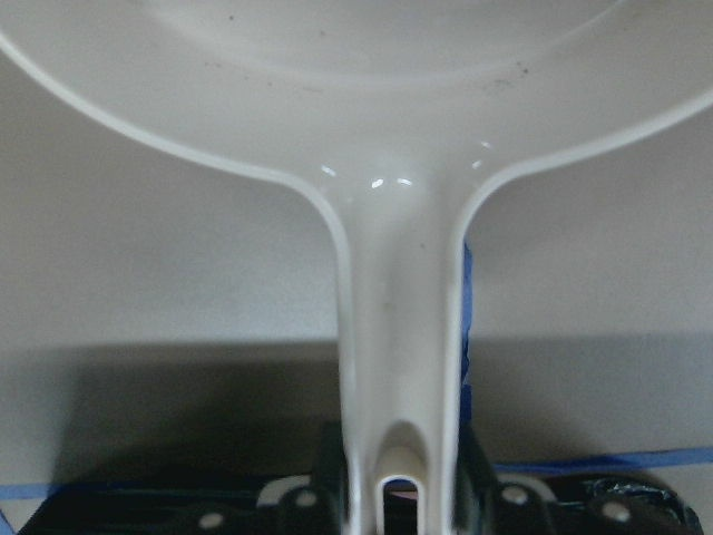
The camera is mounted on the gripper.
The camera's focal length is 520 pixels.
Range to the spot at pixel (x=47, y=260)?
20.0cm

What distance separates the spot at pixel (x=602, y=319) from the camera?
20.6cm

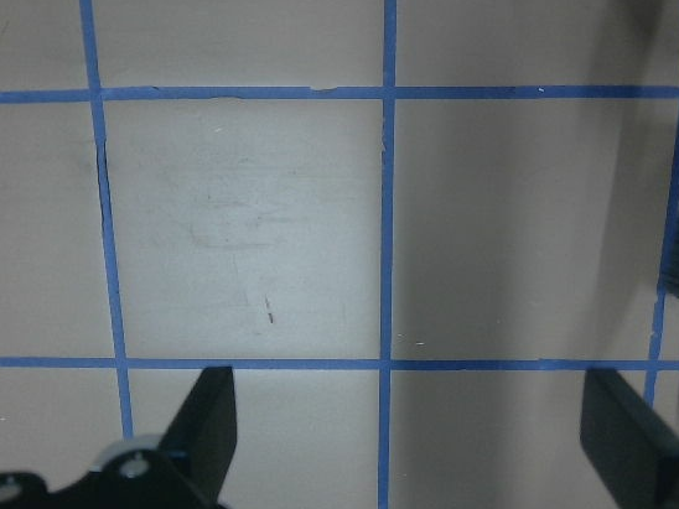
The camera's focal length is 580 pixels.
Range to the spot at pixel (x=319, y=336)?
52.1cm

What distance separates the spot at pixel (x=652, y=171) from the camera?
46.9cm

